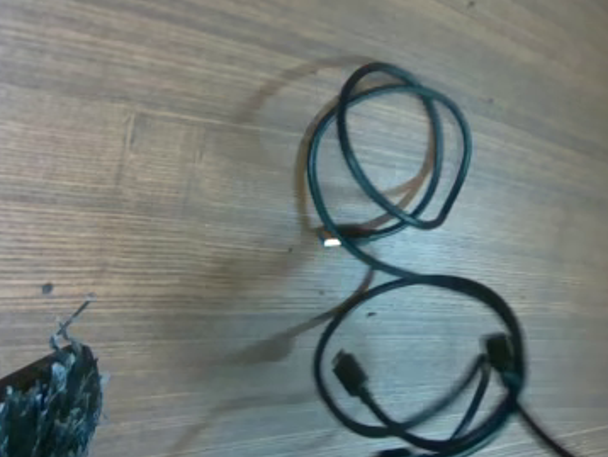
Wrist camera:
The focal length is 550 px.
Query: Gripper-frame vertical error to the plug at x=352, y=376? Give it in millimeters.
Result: 210 mm down
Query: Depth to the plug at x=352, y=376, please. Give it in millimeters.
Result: 375 mm
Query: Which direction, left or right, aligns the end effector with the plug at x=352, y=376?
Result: Left
